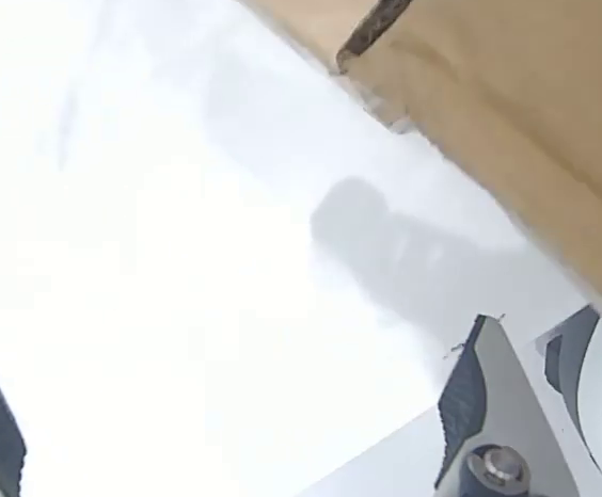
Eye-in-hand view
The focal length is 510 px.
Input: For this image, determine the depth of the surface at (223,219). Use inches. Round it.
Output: 11 inches, roughly.
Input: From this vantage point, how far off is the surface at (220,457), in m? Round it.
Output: Maybe 0.31 metres.
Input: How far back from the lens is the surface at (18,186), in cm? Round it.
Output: Approximately 32 centimetres.
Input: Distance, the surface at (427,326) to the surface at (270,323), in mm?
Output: Roughly 84 millimetres in a straight line.
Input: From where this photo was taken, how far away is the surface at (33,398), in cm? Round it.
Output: It's about 35 centimetres away.
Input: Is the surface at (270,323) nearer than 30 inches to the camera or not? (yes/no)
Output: yes
